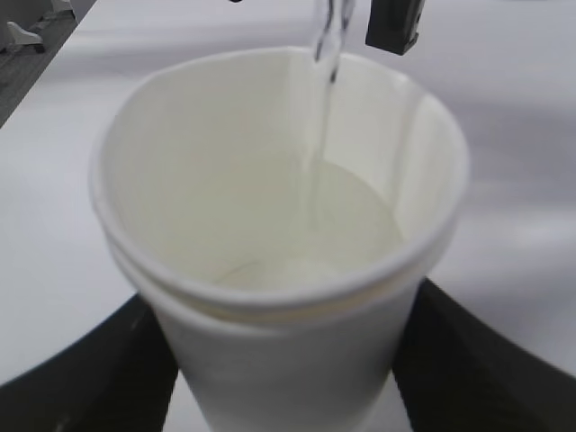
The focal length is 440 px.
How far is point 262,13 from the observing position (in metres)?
0.471

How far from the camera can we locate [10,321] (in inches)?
8.30

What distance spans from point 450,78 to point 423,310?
308 mm

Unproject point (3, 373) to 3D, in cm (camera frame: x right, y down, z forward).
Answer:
(-12.4, 7.5, 19.2)

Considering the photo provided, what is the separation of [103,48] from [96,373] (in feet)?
1.406

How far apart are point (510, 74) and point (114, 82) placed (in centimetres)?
32.7

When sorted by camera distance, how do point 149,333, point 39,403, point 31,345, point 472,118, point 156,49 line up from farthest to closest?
point 156,49, point 472,118, point 31,345, point 149,333, point 39,403

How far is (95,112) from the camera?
1.131 ft

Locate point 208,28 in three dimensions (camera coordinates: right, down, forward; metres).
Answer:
(-0.083, -0.174, 0.452)

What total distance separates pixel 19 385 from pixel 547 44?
1.473ft

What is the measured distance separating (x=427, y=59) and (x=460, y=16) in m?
0.105

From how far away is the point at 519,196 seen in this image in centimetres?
25.3

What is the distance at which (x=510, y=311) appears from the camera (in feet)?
0.655

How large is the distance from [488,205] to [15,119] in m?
0.347

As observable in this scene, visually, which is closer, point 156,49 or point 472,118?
point 472,118

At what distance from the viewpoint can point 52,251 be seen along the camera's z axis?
24.2cm

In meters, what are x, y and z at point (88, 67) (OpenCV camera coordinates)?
(-0.183, -0.121, 0.406)

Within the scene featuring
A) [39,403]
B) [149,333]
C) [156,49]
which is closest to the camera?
[39,403]

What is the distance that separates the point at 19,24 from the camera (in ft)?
6.700

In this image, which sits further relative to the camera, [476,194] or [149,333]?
[476,194]

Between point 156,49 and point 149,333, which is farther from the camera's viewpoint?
point 156,49

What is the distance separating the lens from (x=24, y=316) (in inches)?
8.38

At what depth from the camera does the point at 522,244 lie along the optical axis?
22.7 centimetres
